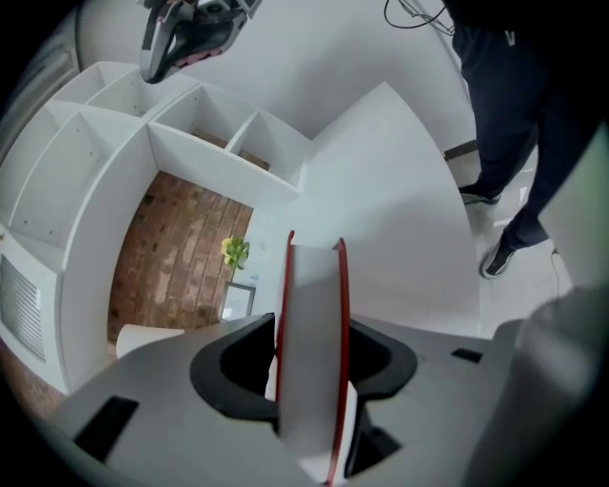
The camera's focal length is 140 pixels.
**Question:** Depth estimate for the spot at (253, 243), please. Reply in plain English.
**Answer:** Looking through the camera, the spot at (253, 243) is about 54.2 cm away.

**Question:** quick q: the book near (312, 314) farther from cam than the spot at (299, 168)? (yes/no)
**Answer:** no

